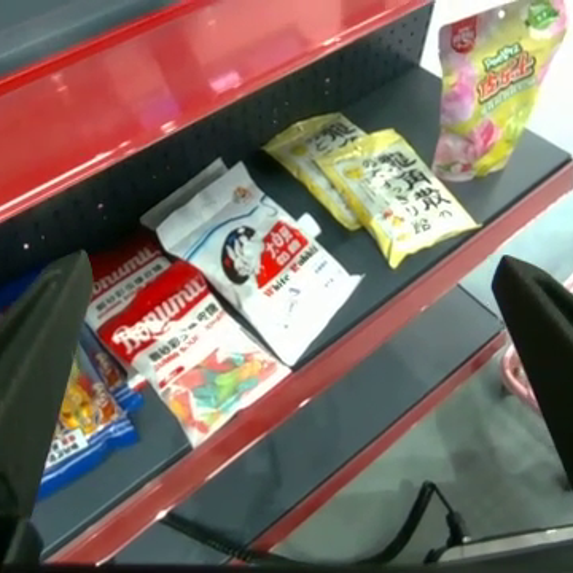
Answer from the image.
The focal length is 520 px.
Give me a length estimate for the red snack bag at (174,335). Use cm.
16.7
will need to grip the red snack bag at (174,335), how wide is it
Use cm.
10.6
Tell me the distance from the viewpoint to the red snack bag at (174,335). Use cm.
54.4
